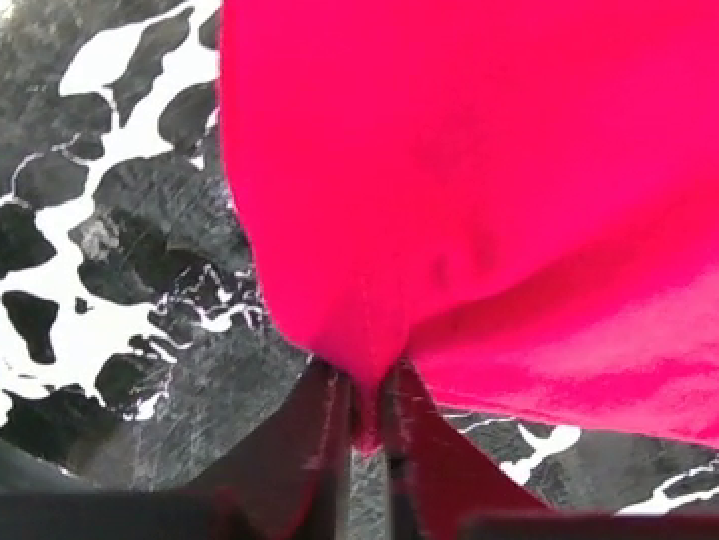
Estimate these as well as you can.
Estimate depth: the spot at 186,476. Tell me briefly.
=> Looks like 170mm.
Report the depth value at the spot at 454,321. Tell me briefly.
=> About 139mm.
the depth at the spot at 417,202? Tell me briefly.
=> 129mm from the camera.
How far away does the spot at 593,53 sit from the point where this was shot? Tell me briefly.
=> Roughly 115mm from the viewpoint.
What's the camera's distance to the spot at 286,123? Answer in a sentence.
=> Its depth is about 123mm.
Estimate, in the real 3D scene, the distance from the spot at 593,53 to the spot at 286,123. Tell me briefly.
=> About 47mm apart.
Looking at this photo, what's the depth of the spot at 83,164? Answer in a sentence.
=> Its depth is about 130mm.
